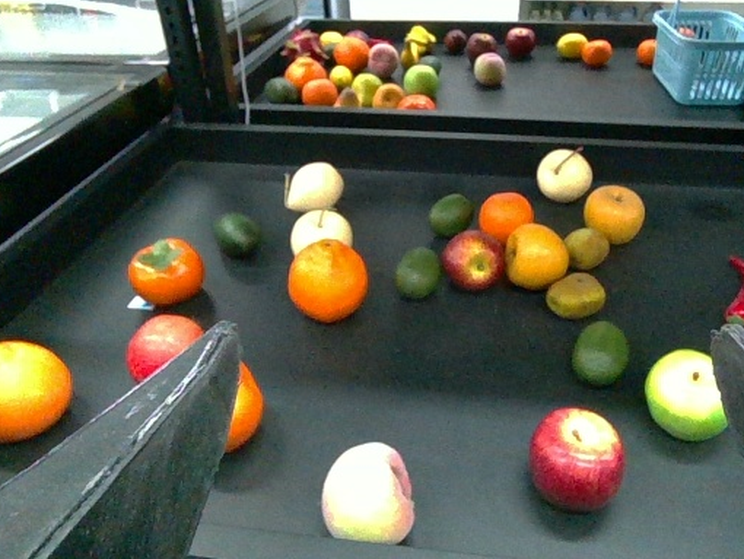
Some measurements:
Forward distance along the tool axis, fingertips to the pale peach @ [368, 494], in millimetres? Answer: 212
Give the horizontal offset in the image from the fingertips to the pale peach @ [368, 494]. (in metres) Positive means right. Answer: -0.054
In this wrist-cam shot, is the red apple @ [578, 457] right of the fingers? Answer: Yes.
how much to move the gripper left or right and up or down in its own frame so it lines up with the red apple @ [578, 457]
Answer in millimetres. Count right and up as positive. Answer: (122, -353)
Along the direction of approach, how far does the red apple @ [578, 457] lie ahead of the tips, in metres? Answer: 0.247
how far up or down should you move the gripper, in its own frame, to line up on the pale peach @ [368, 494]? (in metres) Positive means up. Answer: -0.352
